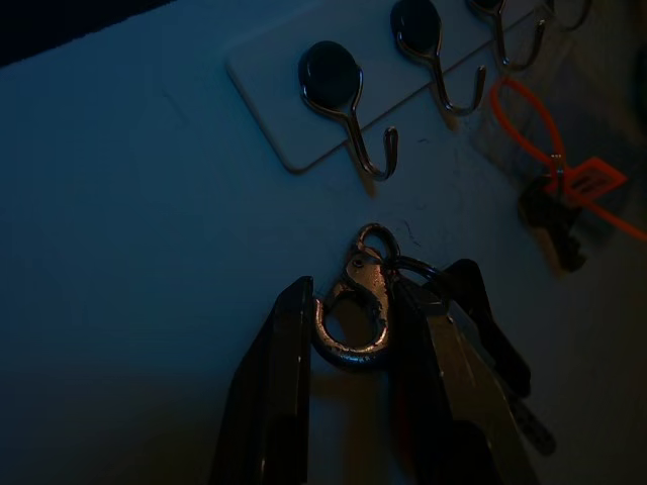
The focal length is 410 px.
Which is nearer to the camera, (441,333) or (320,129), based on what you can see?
(441,333)

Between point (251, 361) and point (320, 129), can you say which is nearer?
point (251, 361)

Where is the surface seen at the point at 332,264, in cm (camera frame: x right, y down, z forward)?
(0.2, 0.7, 12.2)

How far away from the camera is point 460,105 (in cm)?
15.0

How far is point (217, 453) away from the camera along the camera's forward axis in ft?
0.21

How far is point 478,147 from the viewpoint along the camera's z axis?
15.5 centimetres

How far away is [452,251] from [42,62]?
13.0cm

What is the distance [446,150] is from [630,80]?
0.472ft

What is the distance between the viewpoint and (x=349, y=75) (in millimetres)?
119

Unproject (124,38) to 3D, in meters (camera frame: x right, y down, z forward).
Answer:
(-0.048, -0.049, 0.096)

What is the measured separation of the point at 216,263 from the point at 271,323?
28mm

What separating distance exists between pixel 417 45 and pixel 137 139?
9.2 centimetres

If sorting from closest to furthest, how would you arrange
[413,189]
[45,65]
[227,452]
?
1. [227,452]
2. [45,65]
3. [413,189]

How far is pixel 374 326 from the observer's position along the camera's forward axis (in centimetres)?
10.5

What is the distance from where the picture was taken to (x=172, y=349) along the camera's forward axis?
0.10 metres

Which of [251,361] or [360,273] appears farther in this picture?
[360,273]

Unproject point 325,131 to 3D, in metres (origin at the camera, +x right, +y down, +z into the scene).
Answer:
(0.000, -0.033, 0.120)

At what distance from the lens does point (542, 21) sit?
0.17 m

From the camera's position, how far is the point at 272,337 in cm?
8.2

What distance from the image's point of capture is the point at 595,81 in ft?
0.64

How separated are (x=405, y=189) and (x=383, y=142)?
17mm

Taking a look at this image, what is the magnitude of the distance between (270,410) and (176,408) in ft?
0.14

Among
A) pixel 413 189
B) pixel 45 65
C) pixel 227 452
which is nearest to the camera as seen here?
pixel 227 452
